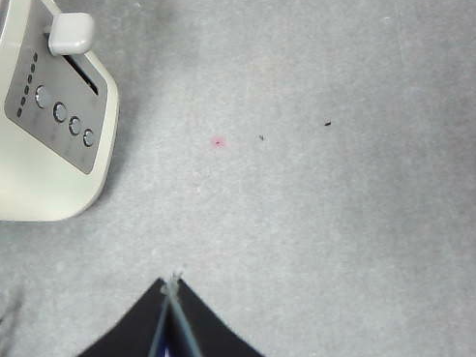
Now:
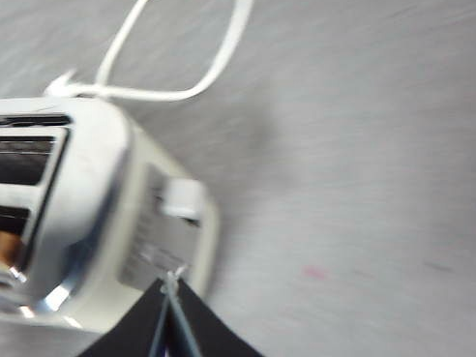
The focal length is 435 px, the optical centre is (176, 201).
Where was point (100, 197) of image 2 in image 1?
out of view
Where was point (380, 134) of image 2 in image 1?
[273, 12]
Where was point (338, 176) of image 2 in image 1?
[235, 52]
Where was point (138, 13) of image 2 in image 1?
out of view
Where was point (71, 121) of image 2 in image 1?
out of view
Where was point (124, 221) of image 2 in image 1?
[7, 45]
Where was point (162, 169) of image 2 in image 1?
[49, 6]
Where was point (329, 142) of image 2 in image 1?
[227, 21]
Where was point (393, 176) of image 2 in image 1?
[284, 49]
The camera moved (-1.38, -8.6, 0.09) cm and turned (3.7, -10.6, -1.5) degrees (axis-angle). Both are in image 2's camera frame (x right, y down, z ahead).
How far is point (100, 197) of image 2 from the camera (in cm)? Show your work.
Match in image 1: out of view, so can't triangulate
Estimated depth ≈ 26.4 cm
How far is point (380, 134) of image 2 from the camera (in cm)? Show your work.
Match in image 1: (273, 12)
Lens distortion: small
With the camera's turn undone = (273, 12) rotated by (-3.7, 10.6, 1.5) degrees = (363, 38)
Shift in y = 38 - 134 = -96 px
Pixels from centre = 38 - 201 = -163 px
Depth = (focal length * move down - pixels from centre * move ahead) / shift = (435 * (-8.6) - (-163) * 0.09) / (-96) = (-3741 - (-14.67)) / (-96) = -3726.33 / (-96) = 38.8 cm
